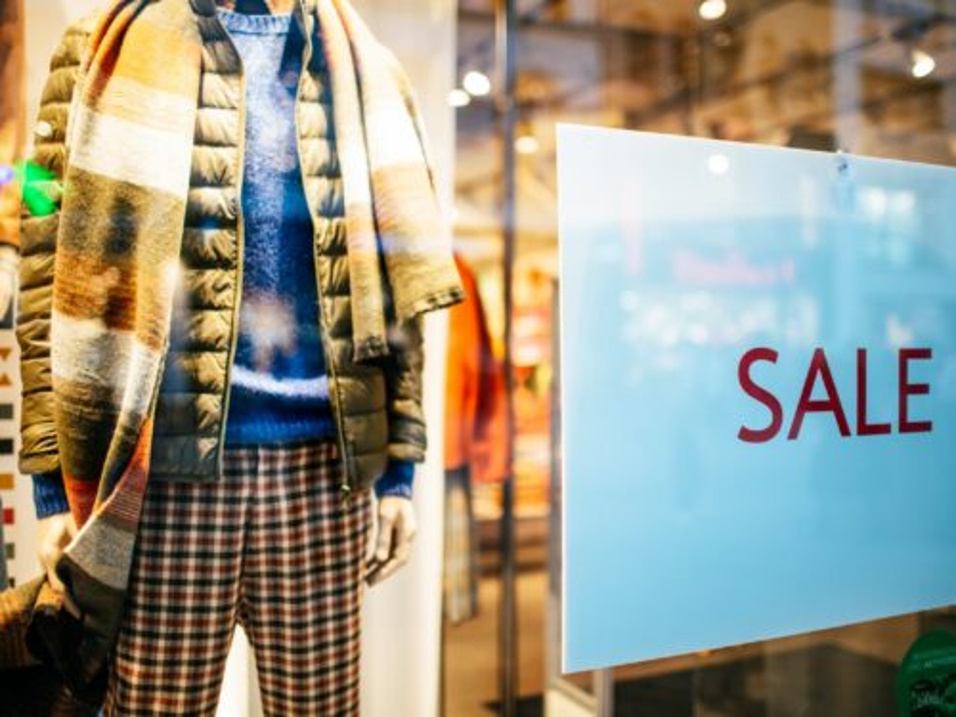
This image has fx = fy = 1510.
**How far is the mannequin hand located at (391, 538) from where the picture was taken, in feet?**
7.2

**depth from camera for the blue knit sweater
[feet]**
6.9

**Quick one: depth of the jacket zipper located at (318, 289), in feet?**
6.9

**How far apart are the jacket zipper located at (318, 289) and the mannequin hand located at (391, 538) in real space, point to point, in feet?**
1.3

**How far off is the surface at (218, 574) from whoever took this picture, in feet?**
6.8

**In terms of distance to the camera, which is greater: the surface at (953, 498) or the surface at (163, 108)?**
surface at (953, 498)

**How far is the blue knit sweater located at (270, 268) from the surface at (953, 498), in feet?**
4.5

